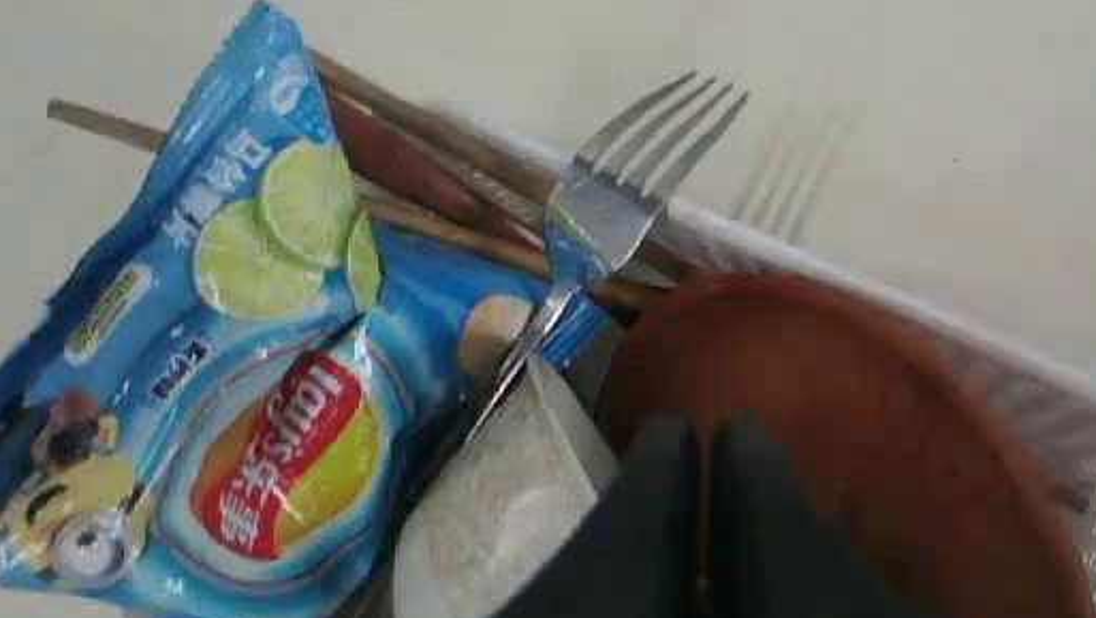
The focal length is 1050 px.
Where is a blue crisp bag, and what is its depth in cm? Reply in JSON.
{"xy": [216, 398], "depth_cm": 19.8}
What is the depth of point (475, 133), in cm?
26.2
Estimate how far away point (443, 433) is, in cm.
25.4
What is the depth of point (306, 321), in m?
0.208
